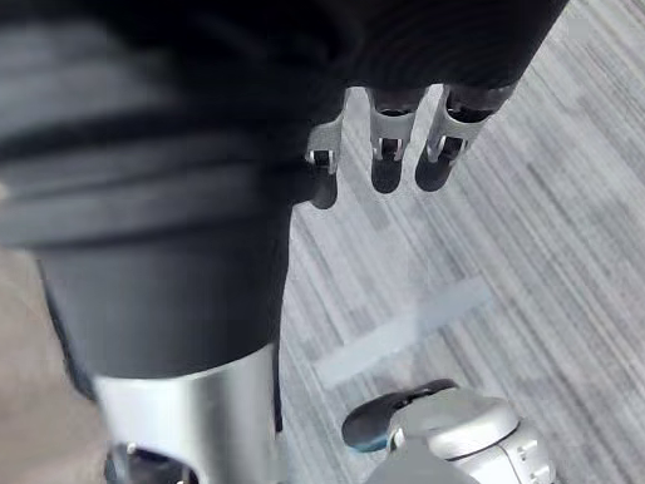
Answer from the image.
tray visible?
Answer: No
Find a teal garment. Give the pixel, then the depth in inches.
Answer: I can't find the teal garment in this picture.
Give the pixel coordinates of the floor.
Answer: (613,211)
